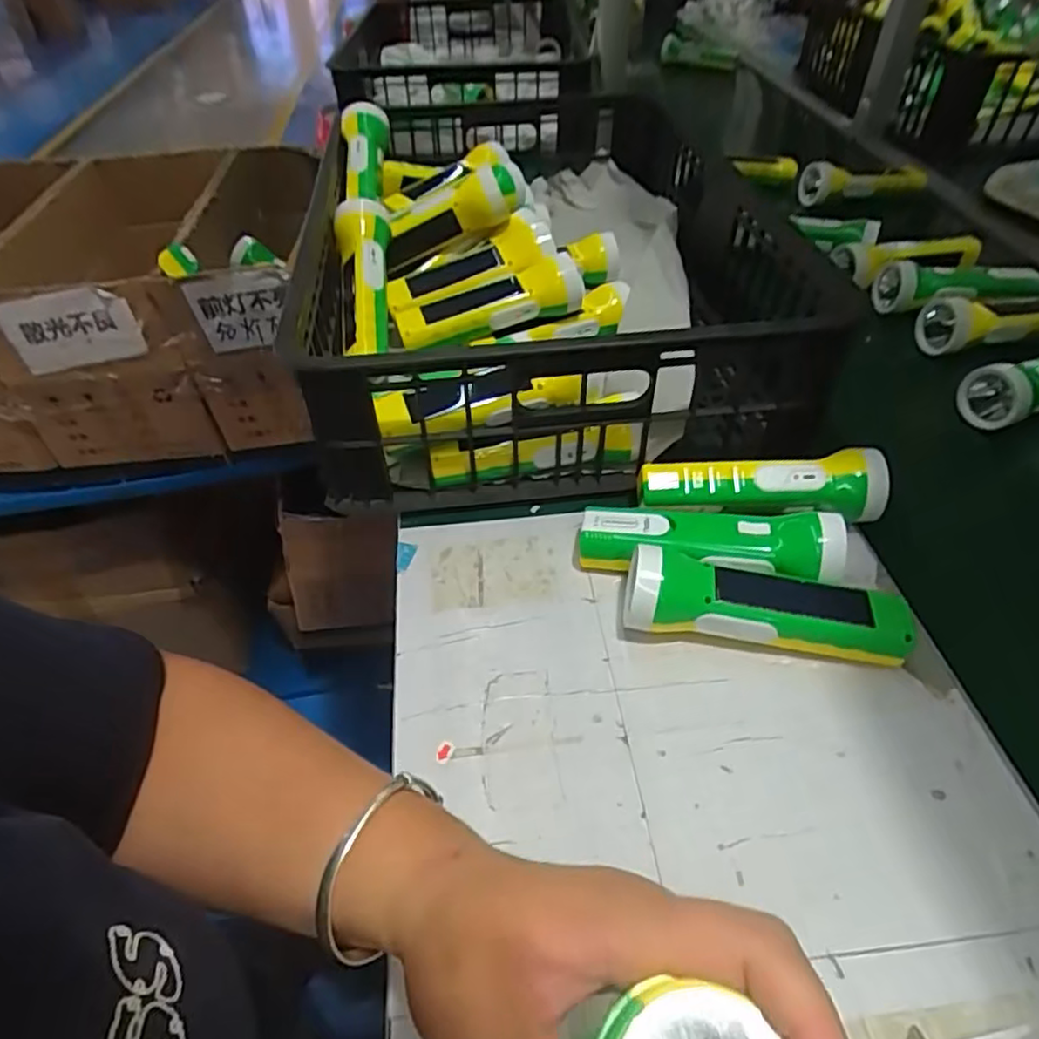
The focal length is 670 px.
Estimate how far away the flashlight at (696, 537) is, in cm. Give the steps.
Edges: (576, 542), (848, 548)
Real size: about 18.1 cm
Size in pixels = sqrt((848 - 576)^2 + (548 - 542)^2) = 272 px
Depth = focal length * real size / size in pixels = 670 * 18.1 / 272 = 44.6 cm
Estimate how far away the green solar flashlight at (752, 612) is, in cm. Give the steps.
Edges: (624, 586), (916, 625)
Real size: about 17.9 cm
Size in pixels = sqrt((916 - 624)^2 + (625 - 586)^2) = 295 px
Depth = focal length * real size / size in pixels = 670 * 17.9 / 295 = 40.7 cm
